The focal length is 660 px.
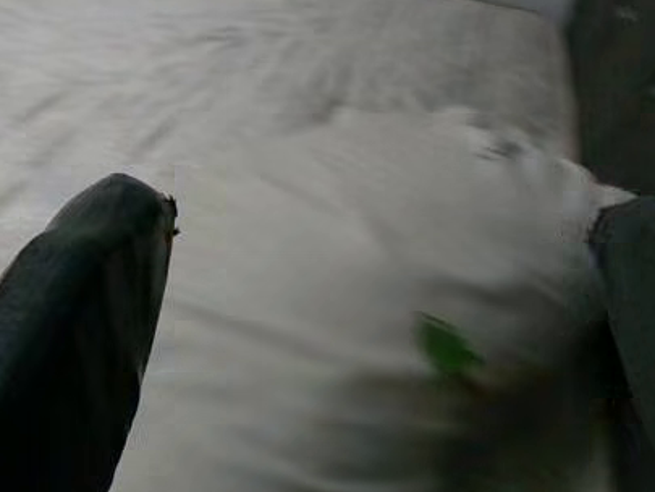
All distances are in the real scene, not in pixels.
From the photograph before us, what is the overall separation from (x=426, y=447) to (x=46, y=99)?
24.53 inches

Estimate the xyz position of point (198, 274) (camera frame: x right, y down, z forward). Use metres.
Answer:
(-0.072, 0.015, 0.371)

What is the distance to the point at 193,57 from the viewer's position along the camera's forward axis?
0.90 m

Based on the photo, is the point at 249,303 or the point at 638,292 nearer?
the point at 638,292

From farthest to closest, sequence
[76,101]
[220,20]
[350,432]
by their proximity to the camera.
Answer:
[220,20]
[76,101]
[350,432]

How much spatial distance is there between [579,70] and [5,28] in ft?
2.65

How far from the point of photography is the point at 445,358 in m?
0.38

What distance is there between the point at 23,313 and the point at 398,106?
0.85 m

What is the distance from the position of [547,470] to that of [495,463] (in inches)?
1.54

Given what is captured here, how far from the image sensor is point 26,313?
0.209ft

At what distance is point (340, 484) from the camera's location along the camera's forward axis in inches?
12.98

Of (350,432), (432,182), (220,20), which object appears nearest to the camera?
(350,432)

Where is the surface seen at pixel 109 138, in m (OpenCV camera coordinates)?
(-0.241, -0.119, 0.726)

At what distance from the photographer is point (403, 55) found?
99.1 cm

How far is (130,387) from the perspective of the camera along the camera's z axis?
3.39 inches

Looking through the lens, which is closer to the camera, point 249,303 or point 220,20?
point 249,303

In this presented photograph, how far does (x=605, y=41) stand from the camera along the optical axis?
0.84m

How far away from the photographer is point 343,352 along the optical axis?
35.5cm

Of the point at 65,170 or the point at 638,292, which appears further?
the point at 65,170

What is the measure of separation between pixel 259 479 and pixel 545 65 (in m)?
0.89

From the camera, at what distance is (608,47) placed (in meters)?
0.82

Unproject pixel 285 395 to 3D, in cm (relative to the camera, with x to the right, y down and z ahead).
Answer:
(-2.1, 7.3, 33.5)

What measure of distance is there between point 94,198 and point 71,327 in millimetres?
26
